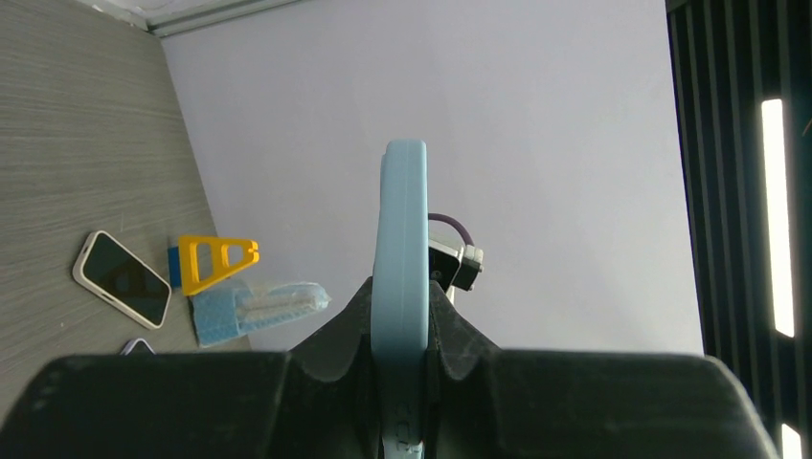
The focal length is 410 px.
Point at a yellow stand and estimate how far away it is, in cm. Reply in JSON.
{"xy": [192, 286], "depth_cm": 65.2}
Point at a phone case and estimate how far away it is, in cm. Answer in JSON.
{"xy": [85, 282], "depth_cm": 48.7}
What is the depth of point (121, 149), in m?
0.606
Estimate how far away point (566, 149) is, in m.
0.806
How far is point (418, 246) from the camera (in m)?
0.099
